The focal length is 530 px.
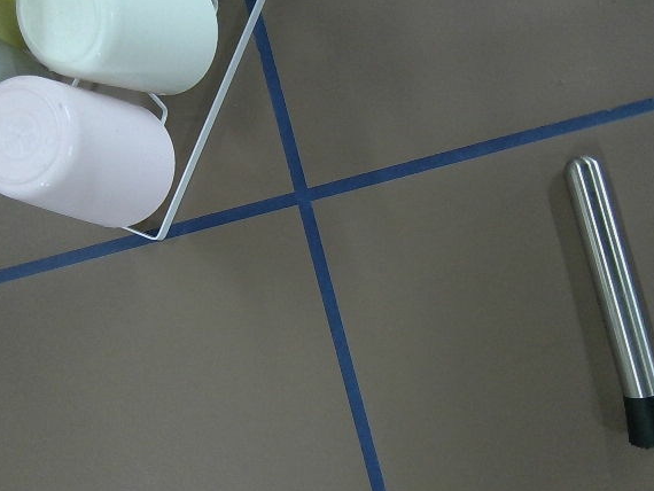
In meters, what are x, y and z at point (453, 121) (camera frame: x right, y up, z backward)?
(0.094, 0.092, -0.398)

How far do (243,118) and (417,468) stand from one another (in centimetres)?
29.0

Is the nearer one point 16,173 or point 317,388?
point 16,173

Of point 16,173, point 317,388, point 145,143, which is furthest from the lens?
point 317,388

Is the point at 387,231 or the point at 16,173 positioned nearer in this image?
the point at 16,173

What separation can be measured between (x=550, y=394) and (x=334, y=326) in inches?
6.49

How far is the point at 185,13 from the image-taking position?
28.6 centimetres

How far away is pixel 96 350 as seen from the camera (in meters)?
0.398

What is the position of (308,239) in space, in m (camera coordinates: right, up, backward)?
(-0.014, 0.005, -0.398)

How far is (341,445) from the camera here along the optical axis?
1.283ft

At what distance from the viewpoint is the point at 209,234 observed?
0.400 metres

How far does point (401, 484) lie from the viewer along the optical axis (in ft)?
1.277

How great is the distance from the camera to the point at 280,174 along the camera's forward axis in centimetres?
40.0

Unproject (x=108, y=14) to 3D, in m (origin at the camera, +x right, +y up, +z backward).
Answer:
(-0.100, 0.106, -0.245)

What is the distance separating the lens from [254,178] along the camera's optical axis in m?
0.401

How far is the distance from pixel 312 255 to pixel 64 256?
187mm

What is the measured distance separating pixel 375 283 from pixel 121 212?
0.613ft

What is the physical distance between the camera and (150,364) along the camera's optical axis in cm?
39.7

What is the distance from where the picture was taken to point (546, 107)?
396 millimetres

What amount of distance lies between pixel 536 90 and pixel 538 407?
23.3 cm

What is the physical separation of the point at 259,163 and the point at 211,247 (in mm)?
72

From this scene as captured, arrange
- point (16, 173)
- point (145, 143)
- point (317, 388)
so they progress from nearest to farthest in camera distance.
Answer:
point (16, 173)
point (145, 143)
point (317, 388)
